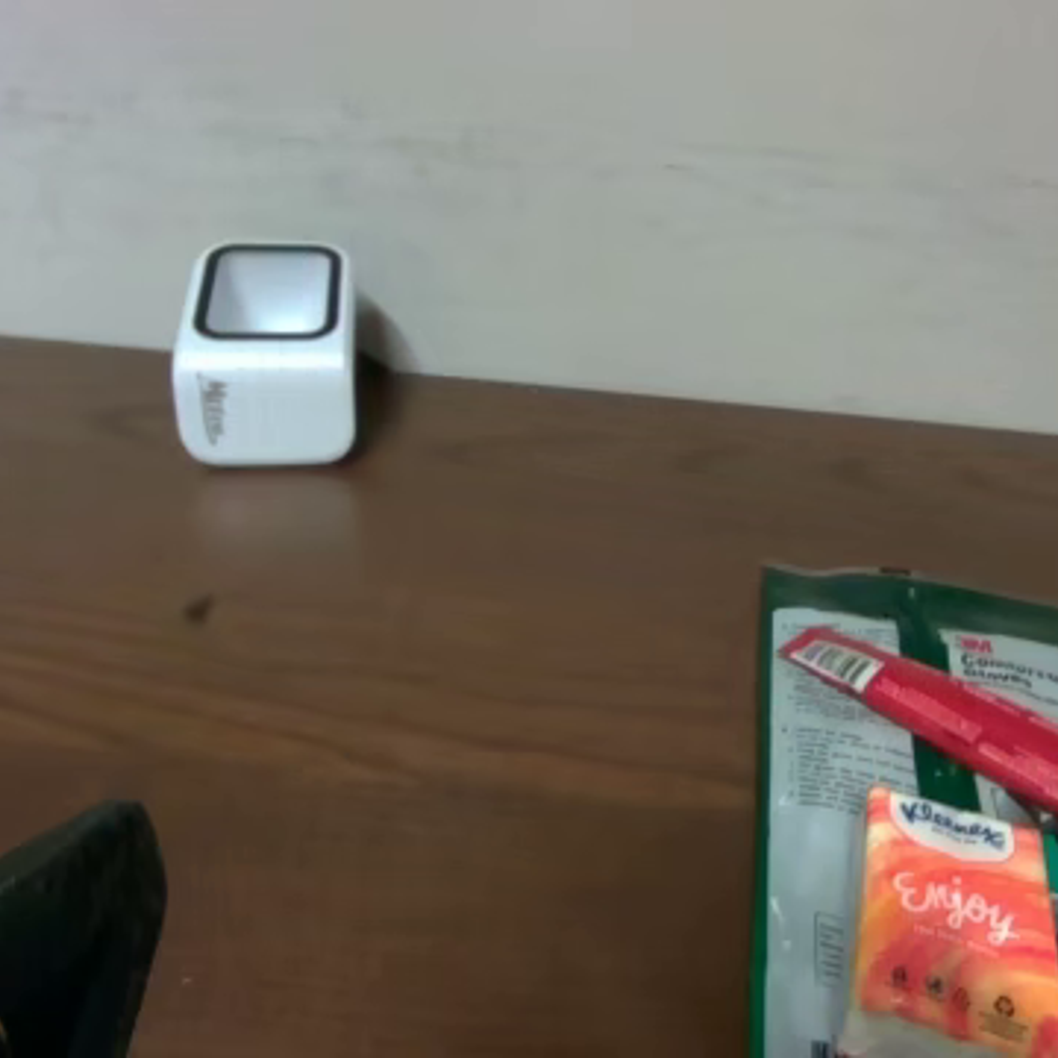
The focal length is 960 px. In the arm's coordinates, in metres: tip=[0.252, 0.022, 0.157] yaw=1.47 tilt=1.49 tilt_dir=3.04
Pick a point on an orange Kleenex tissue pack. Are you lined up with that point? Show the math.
Orange Kleenex tissue pack: at (956, 994)
Spot straight below the gripper: below the picture
Offset right in the picture ≈ 0.086 m
Offset up in the picture ≈ 0.077 m
Picture right, in the arm's axes = (cos(yaw), sin(yaw)) = (cos(1.47), sin(1.47)) = (0.101, 0.995)
Picture up, in the arm's axes = (-sin(yaw), cos(yaw)) = (-0.995, 0.101)
Move = offset right * picture right + offset up * picture up = 0.086 * (0.101, 0.995) + 0.077 * (-0.995, 0.101) = (-0.068, 0.093) m
New position = tip + move = (0.252, 0.022) + (-0.068, 0.093) = (0.184, 0.115) m
Length of the move = sqrt((-0.068)^2 + 0.093^2) = 0.115 m
Lined up (within 0.02 m)? 0.115 >= 0.02, so no
